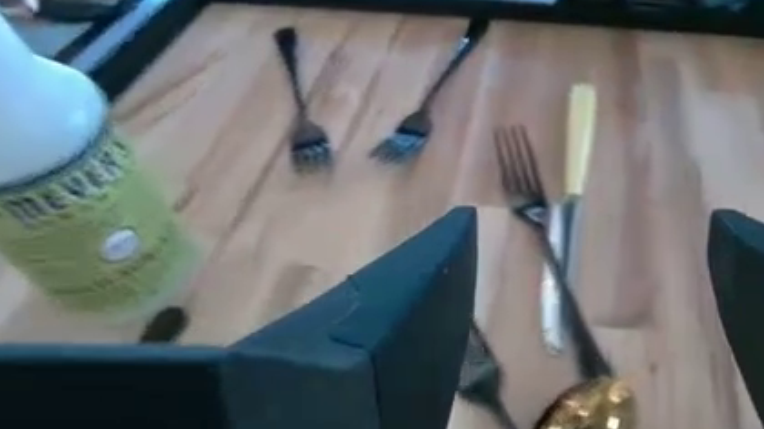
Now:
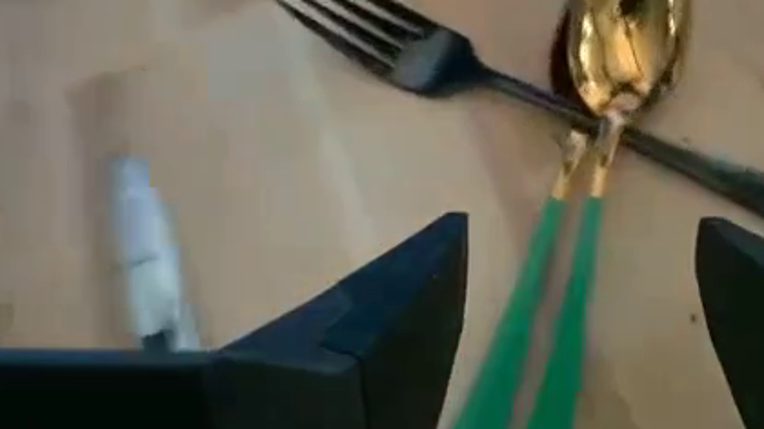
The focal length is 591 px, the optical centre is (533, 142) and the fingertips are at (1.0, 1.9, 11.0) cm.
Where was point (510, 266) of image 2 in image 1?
out of view
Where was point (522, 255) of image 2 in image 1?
out of view
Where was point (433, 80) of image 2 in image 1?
[471, 387]
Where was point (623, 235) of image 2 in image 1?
out of view
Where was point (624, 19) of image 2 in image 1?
out of view
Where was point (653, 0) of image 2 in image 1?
out of view
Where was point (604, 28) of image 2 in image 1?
out of view
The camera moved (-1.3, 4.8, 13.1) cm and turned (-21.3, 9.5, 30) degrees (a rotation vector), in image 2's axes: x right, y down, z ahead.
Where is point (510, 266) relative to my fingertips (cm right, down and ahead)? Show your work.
In image 1: out of view, so can't triangulate
Estimated depth ~ 17.1 cm
Right of the camera = (x - centre x) * depth / focal length = (510 - 533) * 17.1 / 591 = -0.7 cm
Down from the camera = (y - centre y) * depth / focal length = (266 - 142) * 17.1 / 591 = 3.6 cm
From the fingertips = (right, down, depth) - fingertips = (-0.7, 3.6, 17.1) - (1.0, 1.9, 11.0) = (-1.7, 1.7, 6.1) cm
Between the fingers? no
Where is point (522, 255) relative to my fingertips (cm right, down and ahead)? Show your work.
In image 1: out of view, so can't triangulate
Estimated depth ~ 17.2 cm
Right of the camera = (x - centre x) * depth / focal length = (522 - 533) * 17.2 / 591 = -0.3 cm
Down from the camera = (y - centre y) * depth / focal length = (255 - 142) * 17.2 / 591 = 3.3 cm
From the fingertips = (right, down, depth) - fingertips = (-0.3, 3.3, 17.2) - (1.0, 1.9, 11.0) = (-1.3, 1.4, 6.2) cm
Between the fingers? no
